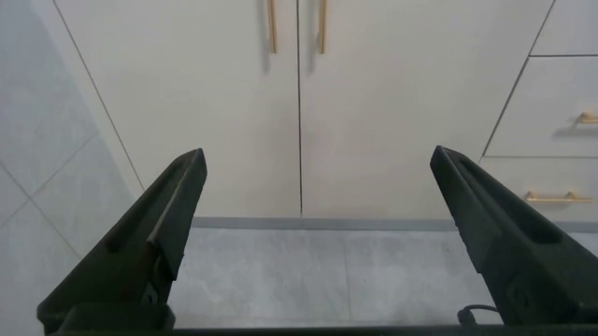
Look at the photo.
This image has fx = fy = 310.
1. Estimate the camera's range to the surface at x=412, y=133. Answer in m.
0.643 m or so.
2. What distance is there between the surface at x=412, y=133 and the surface at x=348, y=133? Answer in m.
Just about 0.136 m.
3. what depth is the surface at x=539, y=144 at
Answer in m.
Approximately 0.647 m.
4. Need depth of the surface at x=348, y=133 from the camera. Answer in m.
It's roughly 0.644 m from the lens.
5. Estimate the distance that separates the surface at x=441, y=251 and the surface at x=270, y=267. Answer in m.
~0.481 m
